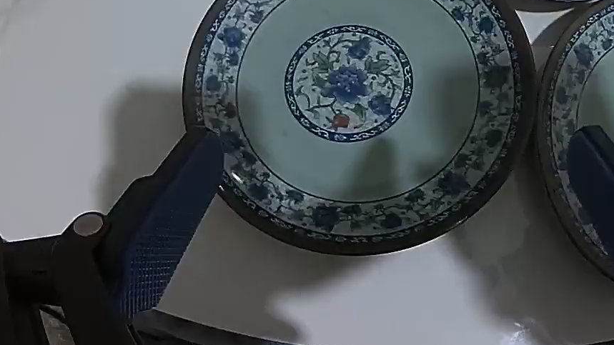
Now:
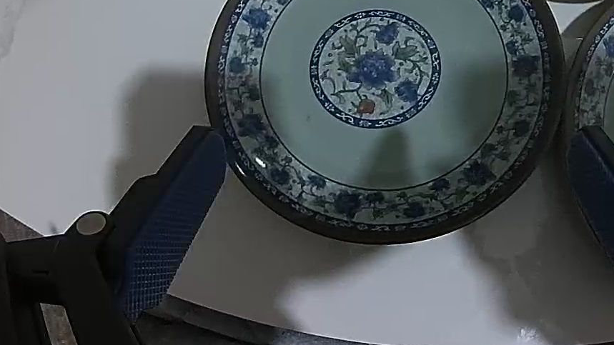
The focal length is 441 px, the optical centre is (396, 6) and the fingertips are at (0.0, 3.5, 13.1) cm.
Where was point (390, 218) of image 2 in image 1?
[368, 229]
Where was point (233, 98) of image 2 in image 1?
[211, 116]
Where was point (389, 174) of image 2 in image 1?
[365, 187]
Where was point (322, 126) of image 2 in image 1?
[298, 141]
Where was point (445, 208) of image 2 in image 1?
[421, 219]
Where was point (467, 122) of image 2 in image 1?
[442, 132]
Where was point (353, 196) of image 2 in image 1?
[331, 208]
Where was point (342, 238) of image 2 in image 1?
[321, 251]
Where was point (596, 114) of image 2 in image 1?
[569, 121]
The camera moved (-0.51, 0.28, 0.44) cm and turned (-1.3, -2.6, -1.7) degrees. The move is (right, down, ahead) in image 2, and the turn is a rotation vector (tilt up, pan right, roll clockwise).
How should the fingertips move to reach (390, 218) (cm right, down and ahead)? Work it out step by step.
Match in image 1: (368, 229)
Lens distortion: too large to triangulate
Estimated depth ≈ 19.2 cm
Right of the camera ≈ -0.3 cm
Down from the camera ≈ 10.1 cm
From the fingertips = (right, down, depth) − fingertips = (-0.3, 10.1, 19.2) − (0.0, 3.5, 13.1) = (-0.3, 6.6, 6.1) cm
Between the fingers? no
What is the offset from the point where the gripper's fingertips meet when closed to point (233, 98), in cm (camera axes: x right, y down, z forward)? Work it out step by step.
Match in image 1: (211, 116)
Lens distortion: too large to triangulate
Estimated depth ≈ 22.6 cm
Right of the camera ≈ -8.9 cm
Down from the camera ≈ 5.0 cm
From the fingertips = (right, down, depth) − fingertips = (-8.9, 5.0, 22.6) − (0.0, 3.5, 13.1) = (-8.9, 1.5, 9.5) cm
Between the fingers? no
